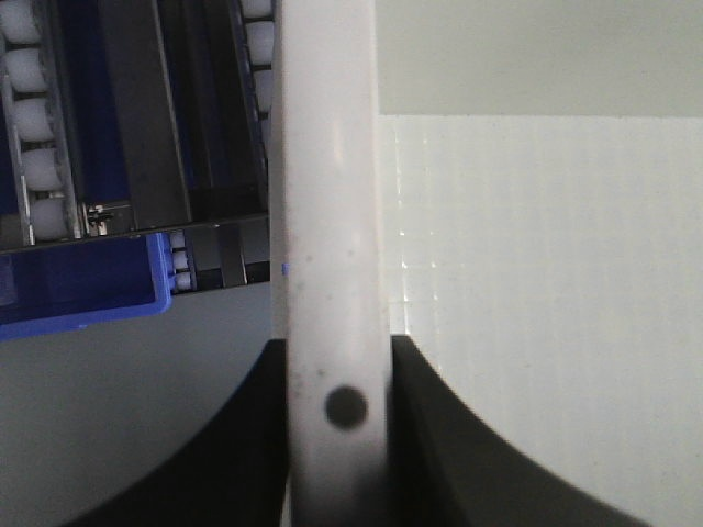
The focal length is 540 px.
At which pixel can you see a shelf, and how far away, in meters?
(33, 122), 0.363 meters

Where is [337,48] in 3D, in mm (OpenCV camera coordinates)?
(0, -34, 97)

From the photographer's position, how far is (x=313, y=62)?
9.7 cm

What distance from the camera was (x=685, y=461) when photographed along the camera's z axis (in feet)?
1.007

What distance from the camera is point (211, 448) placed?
0.254ft

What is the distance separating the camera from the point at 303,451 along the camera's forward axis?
74 mm

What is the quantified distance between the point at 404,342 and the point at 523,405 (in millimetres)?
220

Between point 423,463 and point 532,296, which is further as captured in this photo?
point 532,296

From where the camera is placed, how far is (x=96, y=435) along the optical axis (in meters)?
1.018

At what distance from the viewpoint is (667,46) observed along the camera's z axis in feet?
0.840

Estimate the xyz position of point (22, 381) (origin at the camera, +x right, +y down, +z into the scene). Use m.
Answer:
(-0.526, 0.239, 0.916)

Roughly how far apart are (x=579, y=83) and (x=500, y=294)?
0.120 metres

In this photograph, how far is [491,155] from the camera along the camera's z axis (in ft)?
1.040

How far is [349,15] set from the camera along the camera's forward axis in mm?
98

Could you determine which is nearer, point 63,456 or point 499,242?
point 499,242

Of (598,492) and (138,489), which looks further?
(598,492)

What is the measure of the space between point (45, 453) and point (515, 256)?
102.4cm

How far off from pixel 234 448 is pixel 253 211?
1.074 feet
